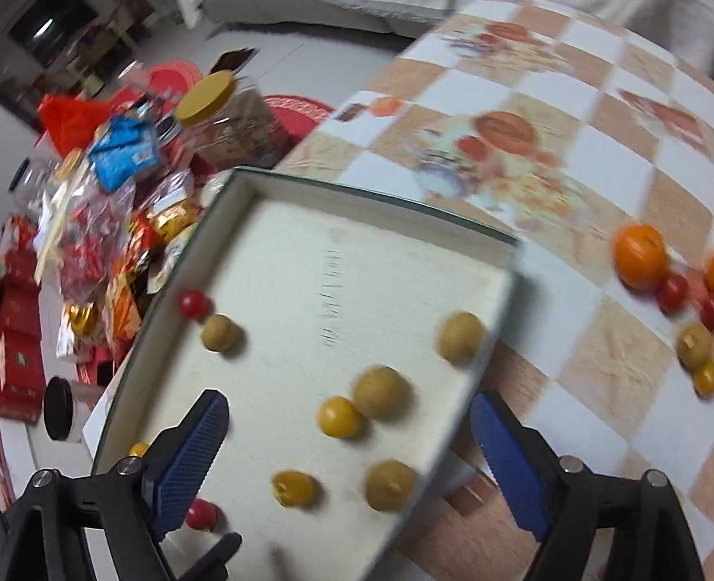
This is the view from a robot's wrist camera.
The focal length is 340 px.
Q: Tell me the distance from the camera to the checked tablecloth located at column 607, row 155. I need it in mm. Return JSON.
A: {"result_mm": 191}
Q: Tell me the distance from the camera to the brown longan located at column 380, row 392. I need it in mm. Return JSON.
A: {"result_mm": 162}
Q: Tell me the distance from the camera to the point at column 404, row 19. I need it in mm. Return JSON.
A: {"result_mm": 825}
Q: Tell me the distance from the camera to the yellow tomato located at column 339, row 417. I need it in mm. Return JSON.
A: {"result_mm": 167}
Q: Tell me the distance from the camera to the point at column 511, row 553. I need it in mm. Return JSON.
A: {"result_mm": 131}
